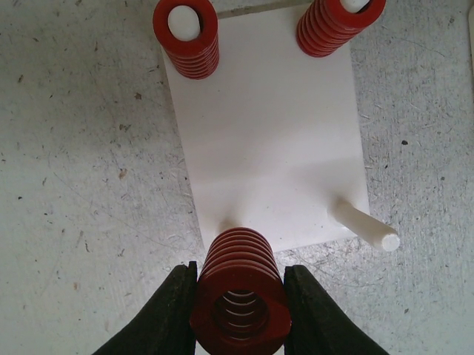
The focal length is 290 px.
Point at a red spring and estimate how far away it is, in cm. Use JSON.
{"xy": [241, 313], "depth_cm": 9.6}
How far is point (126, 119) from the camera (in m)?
0.199
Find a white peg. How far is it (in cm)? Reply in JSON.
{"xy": [379, 234], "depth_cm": 14.5}
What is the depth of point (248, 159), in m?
0.193
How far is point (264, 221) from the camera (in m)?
0.200
